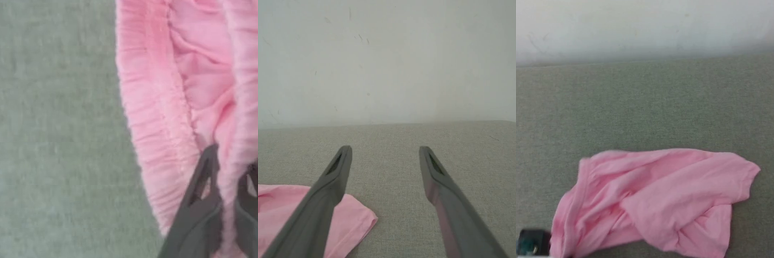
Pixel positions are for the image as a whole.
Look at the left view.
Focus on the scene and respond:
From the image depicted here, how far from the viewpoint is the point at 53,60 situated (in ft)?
0.494

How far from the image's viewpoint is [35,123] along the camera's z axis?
154mm

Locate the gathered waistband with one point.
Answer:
(149, 74)

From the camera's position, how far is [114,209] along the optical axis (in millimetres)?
149

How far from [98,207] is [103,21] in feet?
0.252

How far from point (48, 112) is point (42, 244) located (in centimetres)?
5.4

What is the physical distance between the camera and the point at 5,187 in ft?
0.519

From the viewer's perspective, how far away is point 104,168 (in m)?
0.149

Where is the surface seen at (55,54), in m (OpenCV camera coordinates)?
(-0.029, -0.030, 0.150)

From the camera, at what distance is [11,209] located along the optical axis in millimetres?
158

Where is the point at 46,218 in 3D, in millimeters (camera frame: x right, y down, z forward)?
(-32, 36, 156)

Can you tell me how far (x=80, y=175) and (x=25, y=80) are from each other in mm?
44

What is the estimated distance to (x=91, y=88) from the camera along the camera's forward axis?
14.8cm

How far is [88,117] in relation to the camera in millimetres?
149
